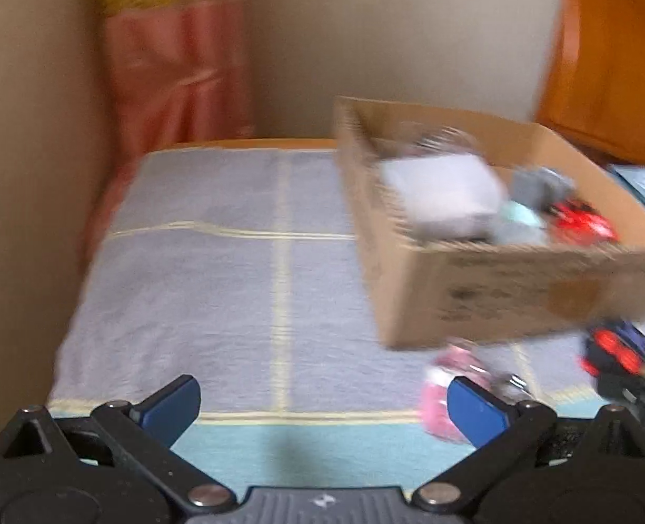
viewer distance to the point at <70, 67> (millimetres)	439
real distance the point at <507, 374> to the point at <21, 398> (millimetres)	524
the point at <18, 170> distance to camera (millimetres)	367
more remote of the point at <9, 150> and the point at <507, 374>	point at <9, 150>
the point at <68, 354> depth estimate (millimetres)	192
